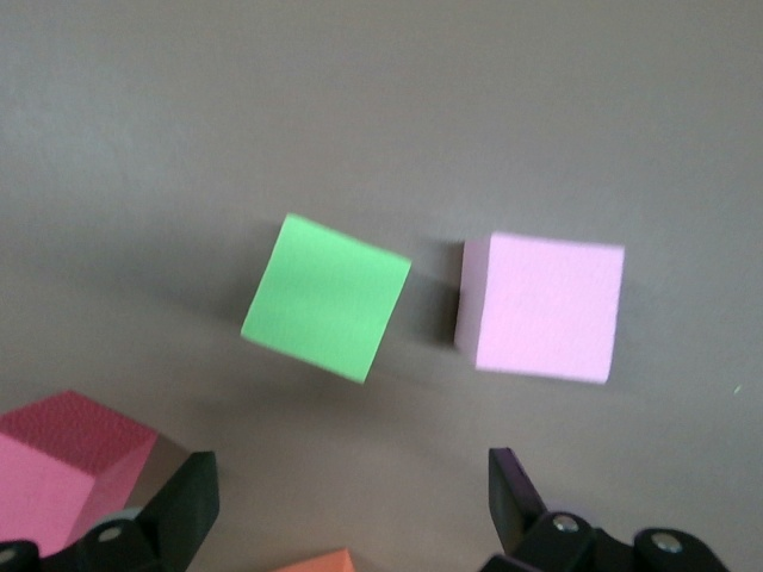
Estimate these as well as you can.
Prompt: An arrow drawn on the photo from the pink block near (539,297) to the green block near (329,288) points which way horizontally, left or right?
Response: left

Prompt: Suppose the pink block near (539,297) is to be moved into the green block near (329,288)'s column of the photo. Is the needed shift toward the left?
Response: yes

